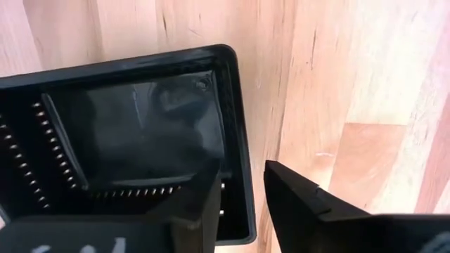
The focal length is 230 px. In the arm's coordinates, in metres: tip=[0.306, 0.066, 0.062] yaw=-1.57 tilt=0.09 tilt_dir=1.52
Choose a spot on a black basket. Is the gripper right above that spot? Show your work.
Black basket: at (55, 183)
Going straight down, the gripper lands at: (246, 121)
Offset right in the picture ≈ -0.148 m
Offset up in the picture ≈ -0.047 m
Picture right, in the arm's axes = (cos(yaw), sin(yaw)) = (cos(-1.57), sin(-1.57)) = (0.001, -1.000)
Picture up, in the arm's axes = (-sin(yaw), cos(yaw)) = (1.000, 0.001)
Move = offset right · picture right + offset up · picture up = -0.148 · (0.001, -1.000) + (-0.047) · (1.000, 0.001) = (-0.047, 0.148) m
New position = tip + move = (0.306, 0.066) + (-0.047, 0.148) = (0.259, 0.214) m
Length of the move = √((-0.047)² + 0.148²) = 0.155 m
Lined up (within 0.02 m)? 0.155 ≥ 0.02, so no
